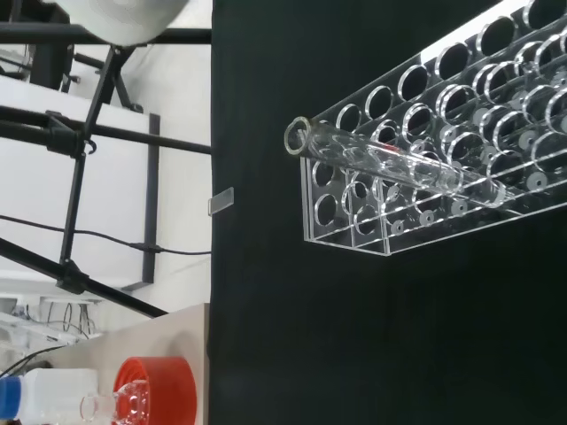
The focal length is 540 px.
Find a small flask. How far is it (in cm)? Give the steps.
Pixel: (146, 394)
Opposite edges: (81, 402), (148, 402)
Size in the image = 148 - 81 = 67 px
Actual size ≈ 6.0 cm
Depth = focal length · actual size / size in the image = 540 · 6.0 / 67 = 48.4 cm
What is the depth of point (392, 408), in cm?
34.1
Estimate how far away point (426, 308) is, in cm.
33.4
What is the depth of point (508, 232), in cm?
30.1
